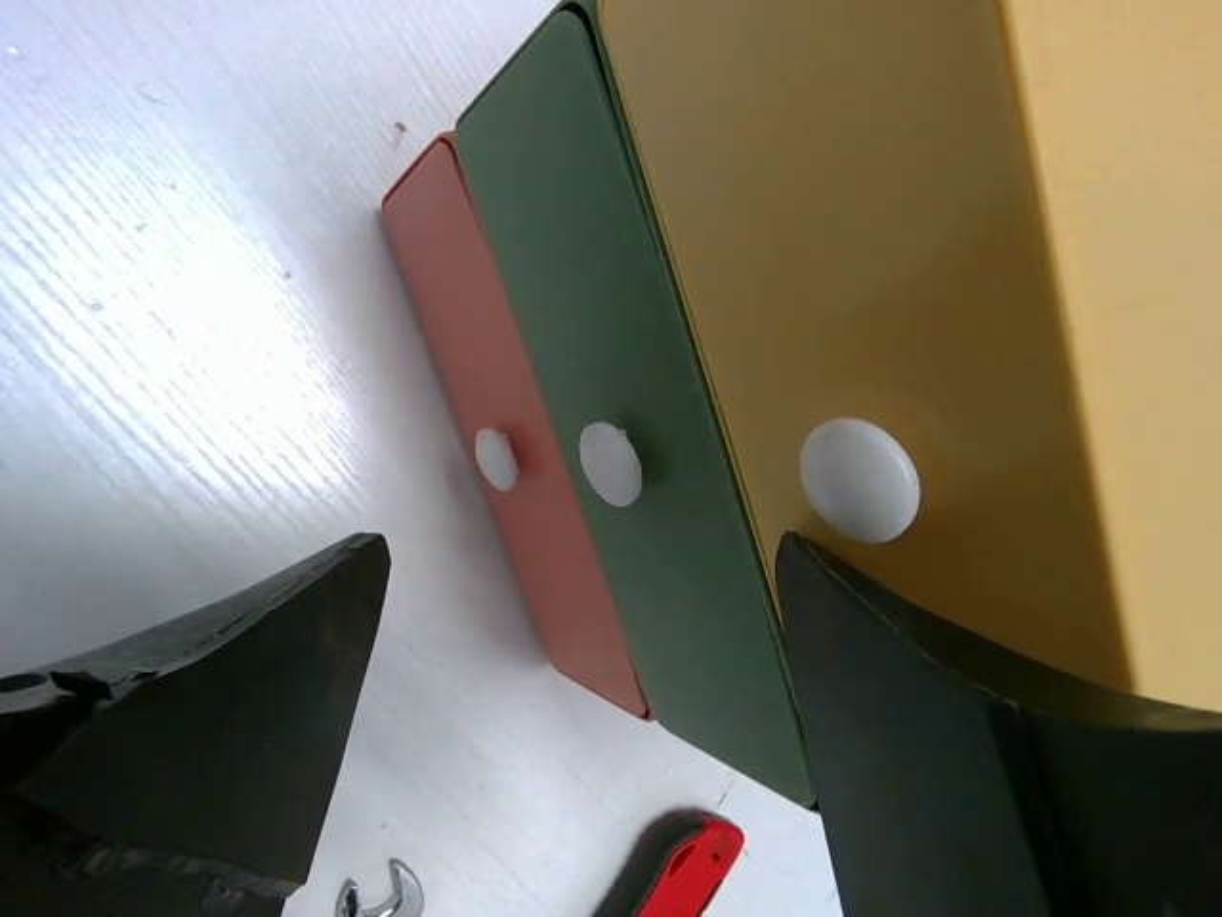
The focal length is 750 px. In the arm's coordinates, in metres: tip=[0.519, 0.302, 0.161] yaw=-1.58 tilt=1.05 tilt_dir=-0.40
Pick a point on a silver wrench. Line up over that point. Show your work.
Silver wrench: at (409, 889)
Going straight down, the gripper lands at: (381, 530)
Offset right in the picture ~ 0.014 m
Offset up in the picture ~ -0.132 m
Picture right, in the arm's axes = (cos(yaw), sin(yaw)) = (cos(-1.58), sin(-1.58)) = (-0.009, -1.000)
Picture up, in the arm's axes = (-sin(yaw), cos(yaw)) = (1.000, -0.009)
Move = offset right * picture right + offset up * picture up = 0.014 * (-0.009, -1.000) + (-0.132) * (1.000, -0.009) = (-0.132, -0.013) m
Goal = tip + move = (0.519, 0.302) + (-0.132, -0.013) = (0.387, 0.289) m
Distance to move = sqrt((-0.132)**2 + (-0.013)**2) = 0.133 m
Lined up before the move (within 0.02 m)? 0.133 >= 0.02, so no
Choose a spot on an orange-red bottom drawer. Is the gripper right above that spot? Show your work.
Orange-red bottom drawer: at (430, 220)
Going straight down, the gripper lands at: (381, 530)
Offset right in the picture ~ -0.002 m
Offset up in the picture ~ 0.095 m
Picture right, in the arm's axes = (cos(yaw), sin(yaw)) = (cos(-1.58), sin(-1.58)) = (-0.009, -1.000)
Picture up, in the arm's axes = (-sin(yaw), cos(yaw)) = (1.000, -0.009)
Move = offset right * picture right + offset up * picture up = -0.002 * (-0.009, -1.000) + 0.095 * (1.000, -0.009) = (0.095, 0.001) m
Goal = tip + move = (0.519, 0.302) + (0.095, 0.001) = (0.614, 0.303) m
Distance to move = sqrt(0.095**2 + 0.001**2) = 0.095 m
Lined up (within 0.02 m)? 0.095 >= 0.02, so no
